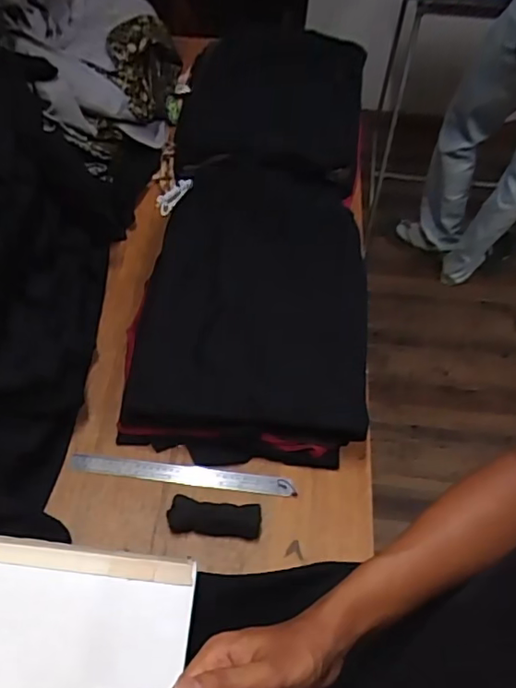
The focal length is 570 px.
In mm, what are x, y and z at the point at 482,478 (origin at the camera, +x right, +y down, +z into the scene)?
(187, 115, 470)

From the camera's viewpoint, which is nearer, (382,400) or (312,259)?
(312,259)

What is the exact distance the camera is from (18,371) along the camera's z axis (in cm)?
74.1

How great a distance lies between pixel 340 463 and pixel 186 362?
0.27 m

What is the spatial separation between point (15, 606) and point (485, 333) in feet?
6.39

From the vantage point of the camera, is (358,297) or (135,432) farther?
(358,297)

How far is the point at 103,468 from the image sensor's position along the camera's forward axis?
2.623 feet

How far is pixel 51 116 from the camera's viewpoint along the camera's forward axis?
40.56 inches

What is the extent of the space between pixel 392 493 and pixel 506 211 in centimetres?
101.4

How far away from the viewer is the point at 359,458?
2.783 feet

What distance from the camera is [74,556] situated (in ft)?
1.82

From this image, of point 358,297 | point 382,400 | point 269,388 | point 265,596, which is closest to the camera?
point 265,596

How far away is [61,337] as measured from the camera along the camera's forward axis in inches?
33.13

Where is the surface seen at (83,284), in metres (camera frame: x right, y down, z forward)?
(-0.283, -0.088, 0.940)

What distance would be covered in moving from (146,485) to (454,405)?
1367 millimetres

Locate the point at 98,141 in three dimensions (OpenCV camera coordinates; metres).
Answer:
(-0.289, -0.350, 1.099)

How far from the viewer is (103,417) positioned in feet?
2.79

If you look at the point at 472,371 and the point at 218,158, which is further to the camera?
the point at 472,371

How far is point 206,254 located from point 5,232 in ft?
1.11

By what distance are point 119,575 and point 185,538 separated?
0.21 m

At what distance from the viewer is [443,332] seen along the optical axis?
2.10m

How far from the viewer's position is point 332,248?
1.08 m

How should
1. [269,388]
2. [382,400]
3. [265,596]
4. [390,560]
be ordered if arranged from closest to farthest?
1. [390,560]
2. [265,596]
3. [269,388]
4. [382,400]
